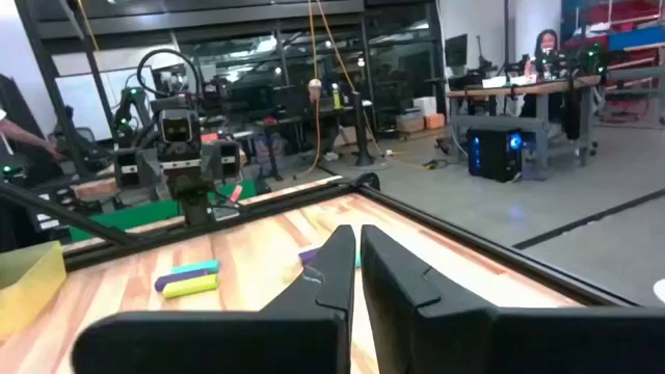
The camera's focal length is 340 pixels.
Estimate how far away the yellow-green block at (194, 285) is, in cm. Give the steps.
Actual span: about 7.8 cm
Edges: (162, 292), (216, 281)
Span in pixels = sqrt((216 - 162)^2 + (292 - 281)^2) = 55 px
Depth = focal length * actual span / span in pixels = 340 * 7.8 / 55 = 48.2 cm
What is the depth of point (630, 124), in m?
4.331
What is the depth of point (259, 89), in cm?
459.9
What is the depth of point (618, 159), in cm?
323.8
